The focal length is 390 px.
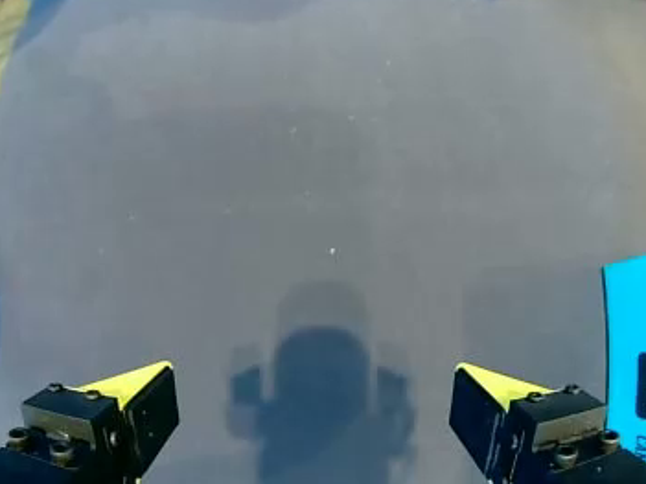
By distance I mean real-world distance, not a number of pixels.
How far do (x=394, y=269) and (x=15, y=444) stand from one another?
26.2 cm

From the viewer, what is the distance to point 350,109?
31.1cm

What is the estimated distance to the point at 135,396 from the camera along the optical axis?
0.267ft

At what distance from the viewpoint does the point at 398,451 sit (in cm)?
26.0

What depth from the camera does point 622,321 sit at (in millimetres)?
262

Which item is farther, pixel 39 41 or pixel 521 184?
pixel 39 41

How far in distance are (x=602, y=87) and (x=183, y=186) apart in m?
0.441

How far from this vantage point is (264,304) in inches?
11.09

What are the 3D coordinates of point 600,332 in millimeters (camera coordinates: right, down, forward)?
(247, 82, 273)

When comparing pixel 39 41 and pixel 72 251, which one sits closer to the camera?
pixel 72 251

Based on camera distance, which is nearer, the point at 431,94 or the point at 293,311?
the point at 293,311

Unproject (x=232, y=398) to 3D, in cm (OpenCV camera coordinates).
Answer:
(-6.7, 11.8, 26.9)

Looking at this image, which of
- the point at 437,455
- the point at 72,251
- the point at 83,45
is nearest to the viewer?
the point at 437,455

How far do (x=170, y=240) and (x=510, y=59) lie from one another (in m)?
0.358

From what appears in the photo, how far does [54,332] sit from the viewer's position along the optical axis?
27.6 cm

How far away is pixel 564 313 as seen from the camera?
0.278 meters

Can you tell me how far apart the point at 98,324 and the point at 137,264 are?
0.063 meters

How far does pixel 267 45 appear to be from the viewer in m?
0.324

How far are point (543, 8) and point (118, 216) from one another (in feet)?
1.647

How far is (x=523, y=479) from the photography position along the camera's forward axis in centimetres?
6.3

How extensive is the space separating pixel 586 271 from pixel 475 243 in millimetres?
114

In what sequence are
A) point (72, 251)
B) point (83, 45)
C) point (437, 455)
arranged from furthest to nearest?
1. point (83, 45)
2. point (72, 251)
3. point (437, 455)

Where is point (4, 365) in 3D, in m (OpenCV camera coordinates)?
(-0.307, 0.123, 0.267)
